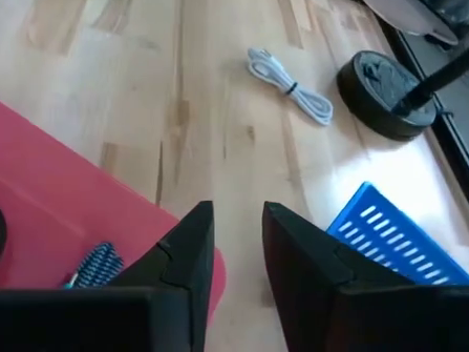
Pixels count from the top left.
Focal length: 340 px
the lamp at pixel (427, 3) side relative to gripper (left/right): right
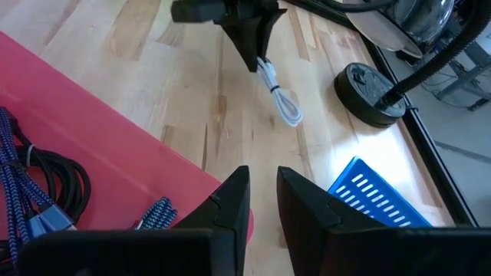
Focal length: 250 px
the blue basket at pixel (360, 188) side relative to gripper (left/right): right
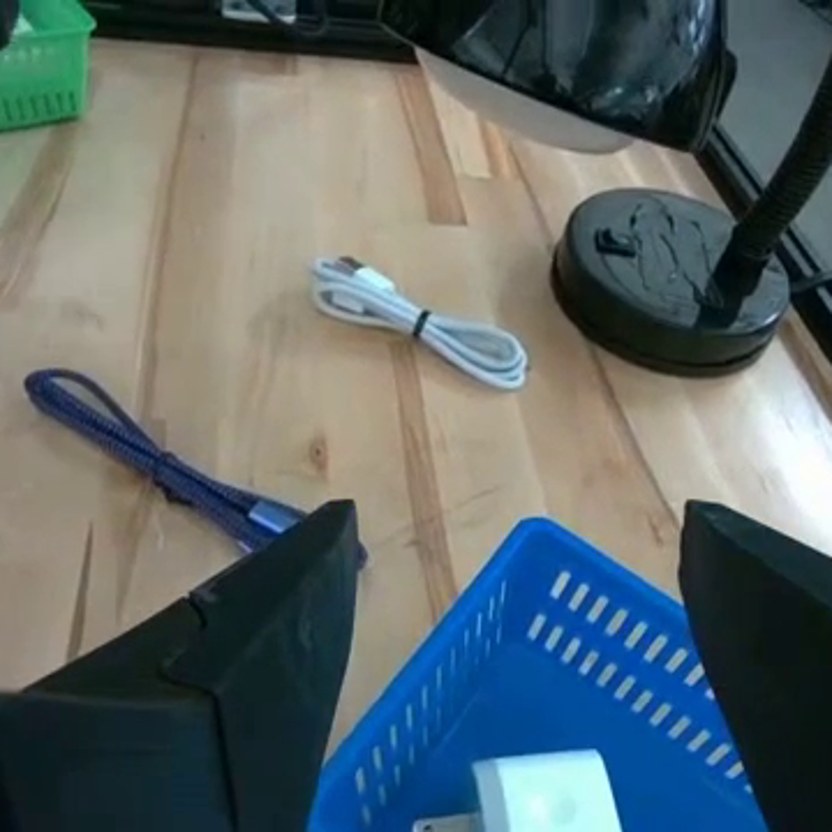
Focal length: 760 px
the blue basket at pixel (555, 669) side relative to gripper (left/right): right
